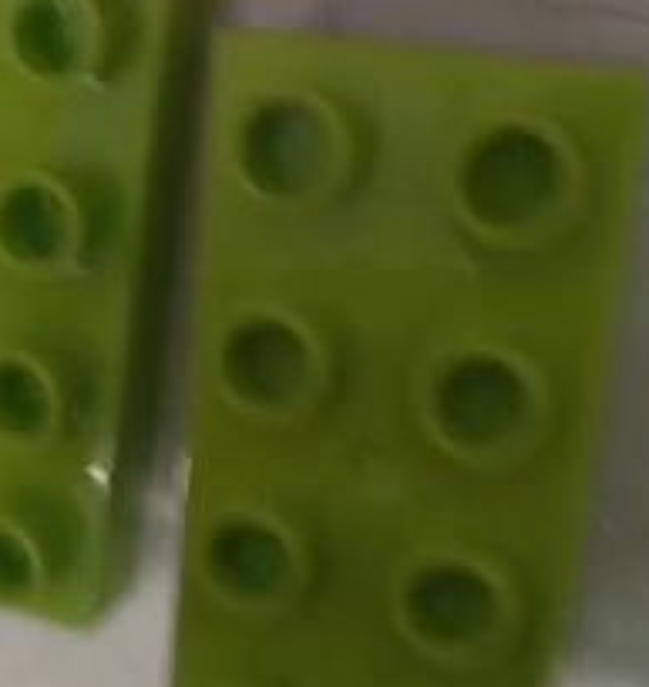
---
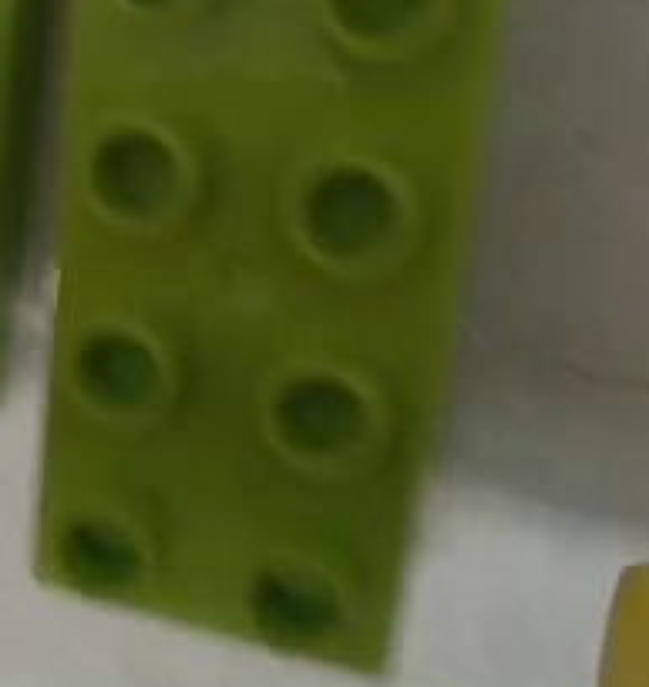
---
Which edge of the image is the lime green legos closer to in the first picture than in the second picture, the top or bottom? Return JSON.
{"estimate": "bottom"}
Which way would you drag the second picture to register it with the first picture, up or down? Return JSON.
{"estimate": "down"}
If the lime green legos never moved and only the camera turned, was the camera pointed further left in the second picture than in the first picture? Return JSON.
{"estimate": "no"}
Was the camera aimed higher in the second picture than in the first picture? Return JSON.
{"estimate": "no"}
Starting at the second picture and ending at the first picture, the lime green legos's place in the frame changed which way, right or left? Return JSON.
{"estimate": "right"}
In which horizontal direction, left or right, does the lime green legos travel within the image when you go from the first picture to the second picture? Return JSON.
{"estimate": "left"}
